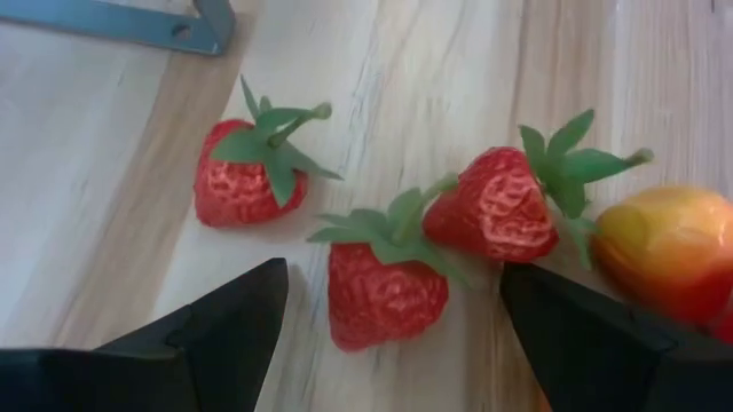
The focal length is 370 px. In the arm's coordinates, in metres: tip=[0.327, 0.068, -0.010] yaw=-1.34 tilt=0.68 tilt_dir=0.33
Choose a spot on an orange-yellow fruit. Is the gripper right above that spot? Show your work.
Orange-yellow fruit: at (676, 252)
Where the gripper would land: (403, 274)
Error right in the image: about 0.063 m
Error up in the image: about 0.001 m
Image right, in the arm's axes = (cos(yaw), sin(yaw)) = (cos(-1.34), sin(-1.34)) = (0.229, -0.973)
Image up, in the arm's axes = (-sin(yaw), cos(yaw)) = (0.973, 0.229)
Move = error right * image right + error up * image up = 0.063 * (0.229, -0.973) + 0.001 * (0.973, 0.229) = (0.015, -0.061) m
Target = tip + move = (0.327, 0.068) + (0.015, -0.061) = (0.342, 0.007) m
Distance to move = sqrt(0.015^2 + (-0.061)^2) = 0.063 m
Lined up (within 0.02 m)? 0.063 >= 0.02, so no
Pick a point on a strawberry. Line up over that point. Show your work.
Strawberry: at (384, 292)
Where the gripper would land: (403, 274)
Error right in the image: about -0.005 m
Error up in the image: about -0.008 m
Image right, in the arm's axes = (cos(yaw), sin(yaw)) = (cos(-1.34), sin(-1.34)) = (0.229, -0.973)
Image up, in the arm's axes = (-sin(yaw), cos(yaw)) = (0.973, 0.229)
Move = error right * image right + error up * image up = -0.005 * (0.229, -0.973) + (-0.008) * (0.973, 0.229) = (-0.009, 0.003) m
Target = tip + move = (0.327, 0.068) + (-0.009, 0.003) = (0.318, 0.071) m
Distance to move = sqrt((-0.009)^2 + 0.003^2) = 0.009 m
Lined up before the move (within 0.02 m)? 0.009 < 0.02, so yes
